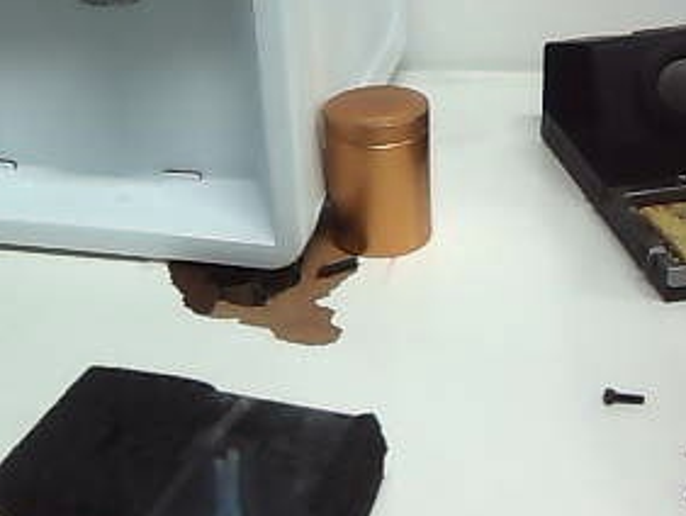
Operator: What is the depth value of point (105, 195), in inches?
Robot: About 20.4 inches.
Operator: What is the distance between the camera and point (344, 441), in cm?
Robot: About 35.2 centimetres.
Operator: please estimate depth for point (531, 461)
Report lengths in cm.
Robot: About 38.4 centimetres.
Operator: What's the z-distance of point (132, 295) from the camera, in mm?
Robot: About 475 millimetres.
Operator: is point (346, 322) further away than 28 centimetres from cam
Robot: Yes.
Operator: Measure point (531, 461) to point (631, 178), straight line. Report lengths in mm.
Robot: About 173 millimetres.
